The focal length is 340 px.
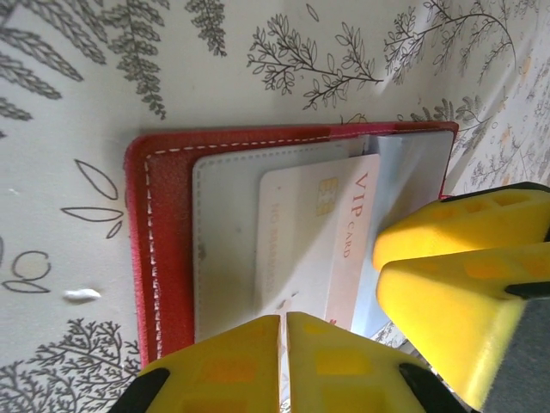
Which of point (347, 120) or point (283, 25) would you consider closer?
point (283, 25)

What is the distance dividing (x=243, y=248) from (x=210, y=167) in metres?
0.025

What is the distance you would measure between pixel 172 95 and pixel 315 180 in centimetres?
4.9

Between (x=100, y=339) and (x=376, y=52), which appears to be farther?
(x=376, y=52)

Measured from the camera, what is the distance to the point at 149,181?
0.069 meters

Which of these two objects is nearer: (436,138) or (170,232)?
(170,232)

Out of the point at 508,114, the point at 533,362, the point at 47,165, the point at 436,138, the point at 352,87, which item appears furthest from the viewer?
the point at 508,114

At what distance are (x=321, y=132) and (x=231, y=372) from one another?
0.069 m

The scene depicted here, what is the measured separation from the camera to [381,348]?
0.069m

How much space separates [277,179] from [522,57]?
0.225m

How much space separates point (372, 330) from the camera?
0.168 m

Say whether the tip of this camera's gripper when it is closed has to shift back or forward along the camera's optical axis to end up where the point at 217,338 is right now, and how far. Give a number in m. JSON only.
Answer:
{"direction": "back", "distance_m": 0.018}

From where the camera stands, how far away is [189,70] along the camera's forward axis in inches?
2.73

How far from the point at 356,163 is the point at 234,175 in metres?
0.050

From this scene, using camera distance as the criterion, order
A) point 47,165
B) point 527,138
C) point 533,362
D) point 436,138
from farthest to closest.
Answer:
point 527,138
point 436,138
point 533,362
point 47,165

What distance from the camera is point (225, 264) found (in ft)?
0.287

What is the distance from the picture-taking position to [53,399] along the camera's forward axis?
0.072m

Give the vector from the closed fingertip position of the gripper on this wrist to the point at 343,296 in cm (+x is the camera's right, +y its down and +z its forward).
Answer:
(2.5, 0.2, 4.2)

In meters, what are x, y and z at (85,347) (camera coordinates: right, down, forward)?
(-0.042, 0.031, 0.073)

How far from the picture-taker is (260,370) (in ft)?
0.208

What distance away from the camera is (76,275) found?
0.067 m

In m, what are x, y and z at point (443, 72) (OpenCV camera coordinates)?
(0.074, -0.060, 0.148)

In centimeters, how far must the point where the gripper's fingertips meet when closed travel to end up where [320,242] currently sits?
3.2

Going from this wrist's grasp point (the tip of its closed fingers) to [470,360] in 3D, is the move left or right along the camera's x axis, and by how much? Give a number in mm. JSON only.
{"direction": "right", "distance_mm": 48}

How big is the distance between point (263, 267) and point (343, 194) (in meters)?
0.038

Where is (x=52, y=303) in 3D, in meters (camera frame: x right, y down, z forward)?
(-0.044, 0.019, 0.065)

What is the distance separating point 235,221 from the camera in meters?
0.086
